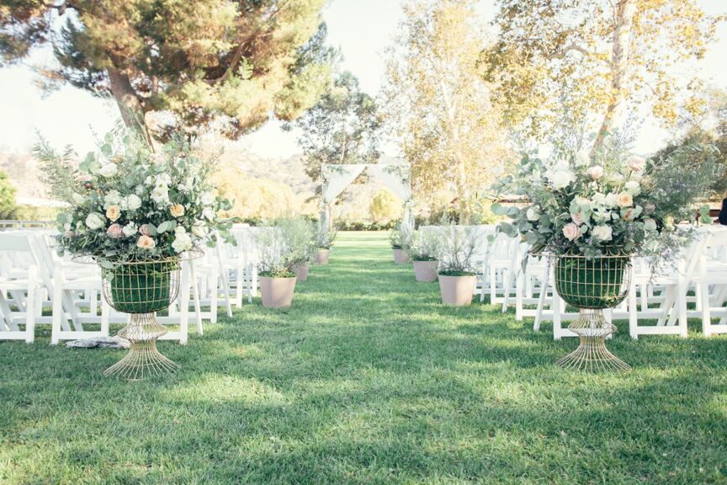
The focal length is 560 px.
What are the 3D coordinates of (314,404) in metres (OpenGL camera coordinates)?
(-0.26, -0.85, -2.95)

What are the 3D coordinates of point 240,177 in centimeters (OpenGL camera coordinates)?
(-549, 290, -2503)

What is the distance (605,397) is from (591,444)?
67 centimetres

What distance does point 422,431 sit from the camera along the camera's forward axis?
2.57 metres

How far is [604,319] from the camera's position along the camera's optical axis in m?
3.88

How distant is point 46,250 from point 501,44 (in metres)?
9.25

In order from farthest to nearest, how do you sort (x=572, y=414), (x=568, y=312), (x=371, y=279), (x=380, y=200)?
(x=380, y=200) → (x=371, y=279) → (x=568, y=312) → (x=572, y=414)

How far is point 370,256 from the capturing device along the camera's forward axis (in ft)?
42.6

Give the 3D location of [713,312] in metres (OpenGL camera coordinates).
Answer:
(2.96, -0.59, -4.75)

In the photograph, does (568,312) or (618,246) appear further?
(568,312)

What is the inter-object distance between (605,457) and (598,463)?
0.07 metres

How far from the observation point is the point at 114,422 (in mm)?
2713

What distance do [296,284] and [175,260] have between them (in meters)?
4.44

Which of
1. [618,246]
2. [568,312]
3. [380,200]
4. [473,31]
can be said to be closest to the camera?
[618,246]

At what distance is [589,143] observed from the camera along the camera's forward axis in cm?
353

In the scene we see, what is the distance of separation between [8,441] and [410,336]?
113 inches

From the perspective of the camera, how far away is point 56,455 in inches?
92.3

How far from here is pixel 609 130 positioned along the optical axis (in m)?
3.46

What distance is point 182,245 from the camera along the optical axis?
3395 millimetres

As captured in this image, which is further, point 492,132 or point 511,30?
point 492,132

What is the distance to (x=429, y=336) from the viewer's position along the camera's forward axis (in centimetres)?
459

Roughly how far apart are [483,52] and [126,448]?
10.6 metres

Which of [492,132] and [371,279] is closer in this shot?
[371,279]
